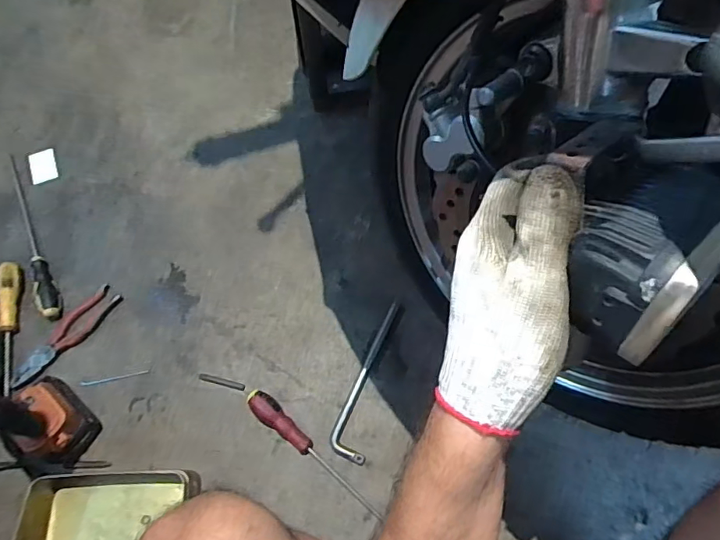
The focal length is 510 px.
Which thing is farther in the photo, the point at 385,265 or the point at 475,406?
the point at 385,265

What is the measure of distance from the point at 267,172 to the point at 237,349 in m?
0.328

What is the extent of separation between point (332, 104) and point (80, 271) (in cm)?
53.9

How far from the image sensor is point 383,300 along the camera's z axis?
0.825 metres

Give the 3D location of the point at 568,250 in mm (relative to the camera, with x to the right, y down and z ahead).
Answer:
(98, -9, 238)

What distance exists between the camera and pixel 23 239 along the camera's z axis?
98.1 cm

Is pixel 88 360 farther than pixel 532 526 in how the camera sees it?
Yes

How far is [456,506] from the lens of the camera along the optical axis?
0.267 metres

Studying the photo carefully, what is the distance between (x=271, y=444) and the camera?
763 mm

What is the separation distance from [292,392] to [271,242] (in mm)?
266

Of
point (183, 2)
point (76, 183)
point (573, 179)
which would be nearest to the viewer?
point (573, 179)

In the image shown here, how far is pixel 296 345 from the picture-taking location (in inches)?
32.57

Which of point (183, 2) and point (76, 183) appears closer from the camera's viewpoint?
point (76, 183)

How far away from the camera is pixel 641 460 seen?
2.446 ft

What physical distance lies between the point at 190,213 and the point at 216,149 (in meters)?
0.134

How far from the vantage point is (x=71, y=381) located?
81.4cm

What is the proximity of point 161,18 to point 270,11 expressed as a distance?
27.2 cm

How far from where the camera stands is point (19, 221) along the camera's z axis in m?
0.955

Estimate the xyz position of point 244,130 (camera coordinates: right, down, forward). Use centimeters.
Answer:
(-21.8, -26.4, 97.5)

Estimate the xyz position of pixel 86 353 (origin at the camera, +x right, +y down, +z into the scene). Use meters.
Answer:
(-0.438, 0.133, 0.829)

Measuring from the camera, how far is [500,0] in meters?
0.330

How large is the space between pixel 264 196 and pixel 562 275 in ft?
2.444

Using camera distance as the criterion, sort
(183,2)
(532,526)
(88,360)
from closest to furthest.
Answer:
1. (532,526)
2. (88,360)
3. (183,2)
